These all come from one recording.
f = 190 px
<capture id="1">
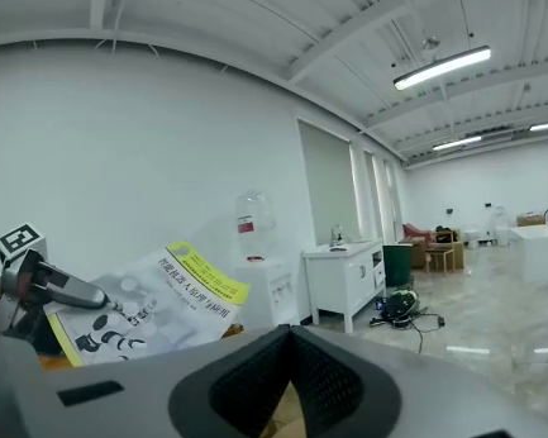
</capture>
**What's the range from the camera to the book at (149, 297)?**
25 cm

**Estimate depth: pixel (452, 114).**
272 cm

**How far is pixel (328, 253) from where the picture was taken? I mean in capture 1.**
175 cm

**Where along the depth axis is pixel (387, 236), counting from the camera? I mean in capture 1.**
381 cm

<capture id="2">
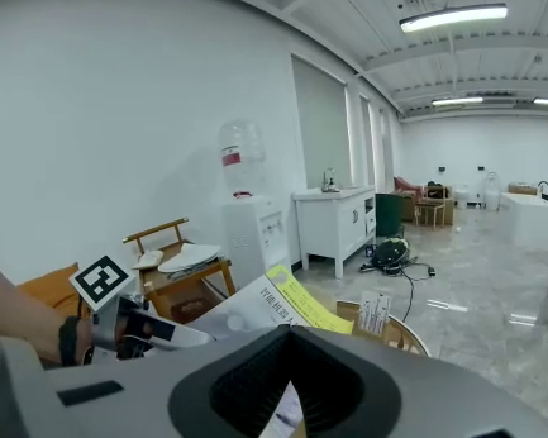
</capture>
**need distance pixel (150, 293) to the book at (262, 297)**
38 cm

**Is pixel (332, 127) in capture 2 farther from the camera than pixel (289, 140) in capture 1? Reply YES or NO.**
YES

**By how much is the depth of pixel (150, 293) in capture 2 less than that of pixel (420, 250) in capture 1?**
260 cm

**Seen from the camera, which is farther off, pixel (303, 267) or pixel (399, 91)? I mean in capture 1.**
pixel (399, 91)

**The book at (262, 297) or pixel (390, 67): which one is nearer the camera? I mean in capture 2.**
the book at (262, 297)

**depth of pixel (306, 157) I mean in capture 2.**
218 cm

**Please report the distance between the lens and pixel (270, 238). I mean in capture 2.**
117 cm

